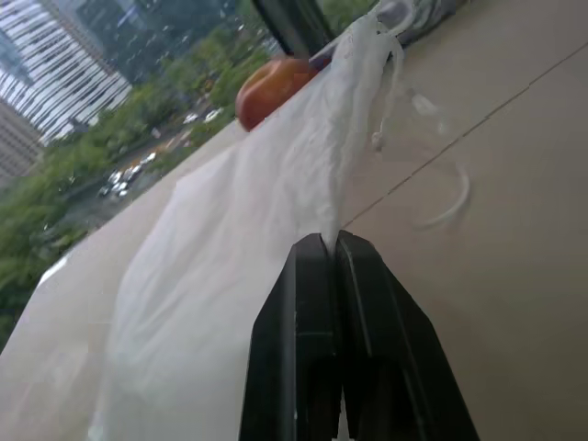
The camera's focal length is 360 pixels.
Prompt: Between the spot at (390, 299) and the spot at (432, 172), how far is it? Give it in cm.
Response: 15.9cm.

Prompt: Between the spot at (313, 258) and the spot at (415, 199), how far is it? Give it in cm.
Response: 13.9cm.

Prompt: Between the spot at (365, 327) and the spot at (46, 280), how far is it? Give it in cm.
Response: 64.5cm.

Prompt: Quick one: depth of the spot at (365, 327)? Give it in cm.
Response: 6.1cm.

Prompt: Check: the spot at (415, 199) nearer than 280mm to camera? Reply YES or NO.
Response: YES.

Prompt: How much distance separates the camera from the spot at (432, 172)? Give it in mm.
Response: 206mm.

